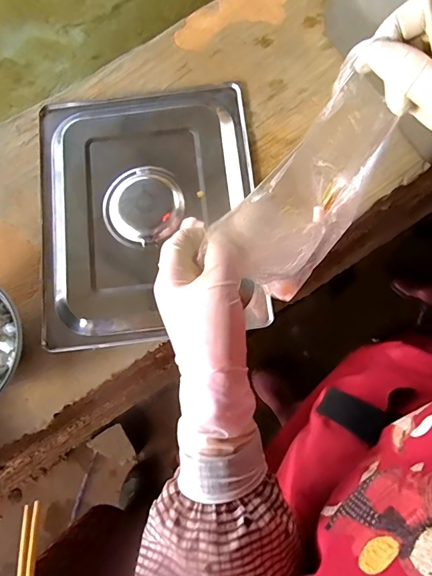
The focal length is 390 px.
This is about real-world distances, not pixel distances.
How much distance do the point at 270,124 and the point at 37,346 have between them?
0.397 metres

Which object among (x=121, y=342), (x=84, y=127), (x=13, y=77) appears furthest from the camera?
(x=13, y=77)

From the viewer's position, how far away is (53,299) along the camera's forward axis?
18.27 inches

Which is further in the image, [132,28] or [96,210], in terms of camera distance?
[132,28]

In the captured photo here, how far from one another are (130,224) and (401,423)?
34.8cm

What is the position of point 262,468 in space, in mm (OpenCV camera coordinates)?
(33, 129, 282)

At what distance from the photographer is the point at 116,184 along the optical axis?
0.487m

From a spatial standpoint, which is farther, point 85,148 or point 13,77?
point 13,77

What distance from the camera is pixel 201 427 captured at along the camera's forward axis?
25.7 cm

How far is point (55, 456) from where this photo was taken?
1246 millimetres

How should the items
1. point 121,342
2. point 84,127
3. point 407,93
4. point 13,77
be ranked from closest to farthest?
point 407,93 < point 121,342 < point 84,127 < point 13,77

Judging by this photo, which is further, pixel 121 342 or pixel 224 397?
pixel 121 342

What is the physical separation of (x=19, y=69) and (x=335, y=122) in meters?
1.256

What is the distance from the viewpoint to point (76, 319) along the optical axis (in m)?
0.457

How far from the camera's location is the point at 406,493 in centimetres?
21.5

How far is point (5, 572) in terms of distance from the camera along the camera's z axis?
1.202 meters

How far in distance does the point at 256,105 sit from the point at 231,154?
0.258ft

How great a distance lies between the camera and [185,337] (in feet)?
0.885

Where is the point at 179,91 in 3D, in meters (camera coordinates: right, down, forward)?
(-0.048, -0.261, 0.524)

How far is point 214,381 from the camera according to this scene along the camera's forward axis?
0.837ft

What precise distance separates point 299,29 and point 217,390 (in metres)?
0.532

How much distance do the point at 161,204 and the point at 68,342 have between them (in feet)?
0.639

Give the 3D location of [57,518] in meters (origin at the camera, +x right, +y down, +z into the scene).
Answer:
(-0.485, 0.707, 1.210)
